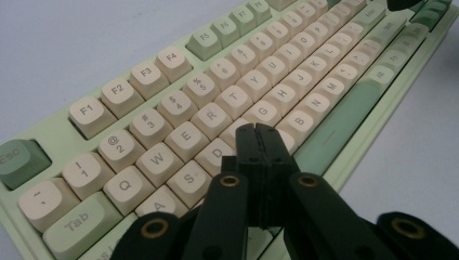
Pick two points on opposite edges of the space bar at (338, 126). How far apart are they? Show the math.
Actual size ≈ 1.6 cm
Edge pixels: (327, 117), (349, 136)
Apparent size = √((349 − 327)² + (136 − 117)²) = 29 px
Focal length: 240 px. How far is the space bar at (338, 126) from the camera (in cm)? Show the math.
Depth = focal length × actual size ÷ apparent size = 240 × 1.6 ÷ 29 = 13.2 cm
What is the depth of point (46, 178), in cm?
11.2
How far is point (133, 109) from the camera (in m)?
0.135
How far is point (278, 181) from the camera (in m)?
0.072
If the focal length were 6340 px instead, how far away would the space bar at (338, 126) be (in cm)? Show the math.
Depth = focal length × actual size ÷ apparent size = 6340 × 1.6 ÷ 29 = 349.8 cm
